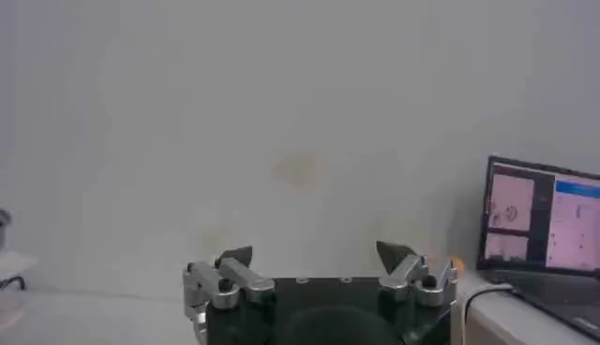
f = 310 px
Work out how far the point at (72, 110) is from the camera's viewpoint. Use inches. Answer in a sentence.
The depth is 23.8 inches.
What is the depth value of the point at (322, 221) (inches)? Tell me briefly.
27.3 inches or so.
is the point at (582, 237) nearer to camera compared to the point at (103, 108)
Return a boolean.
false
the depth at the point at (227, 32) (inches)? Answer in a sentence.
It's about 24.7 inches away.
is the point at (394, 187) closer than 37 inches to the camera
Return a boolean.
true
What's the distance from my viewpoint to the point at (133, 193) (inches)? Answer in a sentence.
The camera is 24.9 inches from the point at (133, 193).
